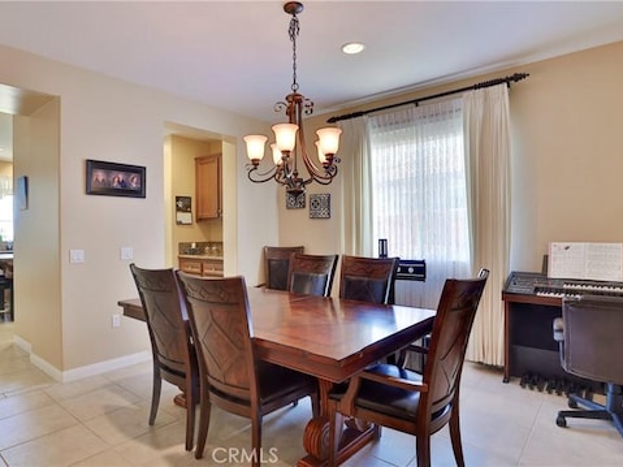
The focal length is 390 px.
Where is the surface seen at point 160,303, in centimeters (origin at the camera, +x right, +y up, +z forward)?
(-87, -40, 217)

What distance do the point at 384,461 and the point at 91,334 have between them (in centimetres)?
263

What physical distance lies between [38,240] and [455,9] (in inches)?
152

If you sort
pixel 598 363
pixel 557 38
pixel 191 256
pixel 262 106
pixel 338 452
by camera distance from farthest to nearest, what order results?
pixel 191 256 → pixel 262 106 → pixel 557 38 → pixel 598 363 → pixel 338 452

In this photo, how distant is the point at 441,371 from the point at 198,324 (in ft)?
3.84

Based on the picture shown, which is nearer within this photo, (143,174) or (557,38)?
(557,38)

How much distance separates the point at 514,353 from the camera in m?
3.41

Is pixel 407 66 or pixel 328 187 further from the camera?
pixel 328 187

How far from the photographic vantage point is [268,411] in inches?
73.9

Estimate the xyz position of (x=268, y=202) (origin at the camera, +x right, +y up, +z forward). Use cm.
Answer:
(-58, 41, 513)

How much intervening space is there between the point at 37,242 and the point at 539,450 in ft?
13.6

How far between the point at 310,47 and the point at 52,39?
1.90 m

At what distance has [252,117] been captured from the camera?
15.9 feet

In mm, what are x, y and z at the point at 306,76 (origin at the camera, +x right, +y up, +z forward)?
(-59, 1452, 3607)

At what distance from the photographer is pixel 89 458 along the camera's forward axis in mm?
2048

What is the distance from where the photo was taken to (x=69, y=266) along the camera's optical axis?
314 centimetres

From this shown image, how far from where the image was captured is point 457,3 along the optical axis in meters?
2.52

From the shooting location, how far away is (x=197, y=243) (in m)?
6.02

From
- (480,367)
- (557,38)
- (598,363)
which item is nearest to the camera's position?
(598,363)

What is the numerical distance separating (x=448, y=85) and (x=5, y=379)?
15.7ft

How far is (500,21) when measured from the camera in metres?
2.77

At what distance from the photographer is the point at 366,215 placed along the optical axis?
432 centimetres

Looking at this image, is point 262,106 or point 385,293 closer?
point 385,293
